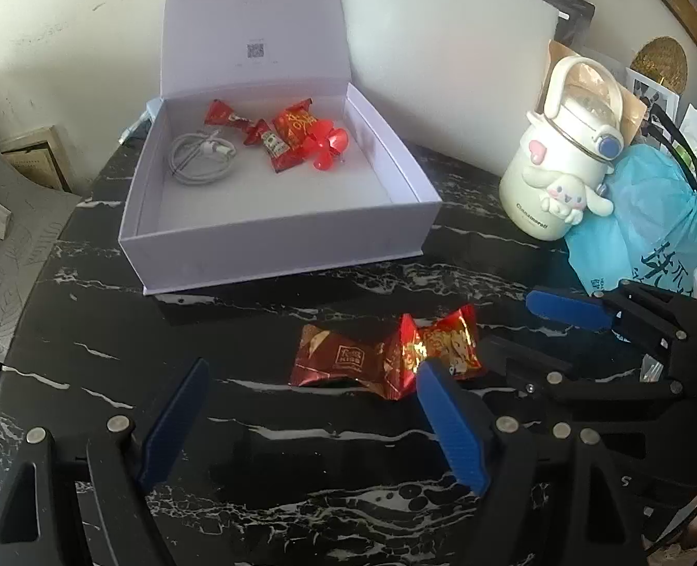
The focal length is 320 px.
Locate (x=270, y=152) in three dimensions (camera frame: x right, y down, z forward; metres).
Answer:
(-0.076, -0.130, 0.291)

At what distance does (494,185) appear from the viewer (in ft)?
1.13

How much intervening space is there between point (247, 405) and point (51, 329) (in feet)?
0.57

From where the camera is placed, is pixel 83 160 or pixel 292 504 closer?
pixel 292 504

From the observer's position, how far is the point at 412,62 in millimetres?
291

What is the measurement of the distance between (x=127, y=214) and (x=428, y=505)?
0.27 metres

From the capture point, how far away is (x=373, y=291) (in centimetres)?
23.5

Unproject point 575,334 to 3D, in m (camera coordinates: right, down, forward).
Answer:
(0.218, 0.051, 0.244)

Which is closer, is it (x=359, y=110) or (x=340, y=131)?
(x=340, y=131)

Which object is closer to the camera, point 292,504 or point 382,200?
point 292,504

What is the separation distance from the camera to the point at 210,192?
262 millimetres

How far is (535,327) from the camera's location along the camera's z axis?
0.24 m

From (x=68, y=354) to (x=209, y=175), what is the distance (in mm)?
200

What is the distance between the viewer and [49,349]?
15.6 cm

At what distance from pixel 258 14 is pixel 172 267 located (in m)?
0.32

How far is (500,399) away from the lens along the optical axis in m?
0.20

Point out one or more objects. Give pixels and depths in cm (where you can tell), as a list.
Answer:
- dark red packet (341, 359): 18.9 cm
- white box (273, 242): 19.9 cm
- black marble table (118, 351): 17.3 cm
- coiled white cable (201, 160)
- small red pinwheel (328, 147): 28.9 cm
- red-and-gold packet (447, 346): 18.6 cm

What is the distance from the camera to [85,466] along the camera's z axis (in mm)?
51
